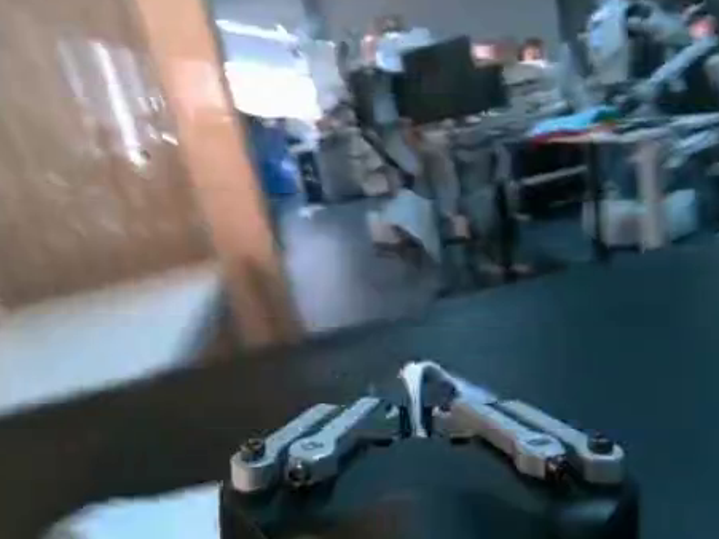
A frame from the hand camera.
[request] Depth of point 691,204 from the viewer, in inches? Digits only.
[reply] 116.2
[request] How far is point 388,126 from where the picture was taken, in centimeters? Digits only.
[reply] 320.1
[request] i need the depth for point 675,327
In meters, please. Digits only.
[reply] 0.471
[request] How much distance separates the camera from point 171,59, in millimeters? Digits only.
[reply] 1104
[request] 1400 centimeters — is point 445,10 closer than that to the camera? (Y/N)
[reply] Y
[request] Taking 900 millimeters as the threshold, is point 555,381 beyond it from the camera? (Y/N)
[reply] N
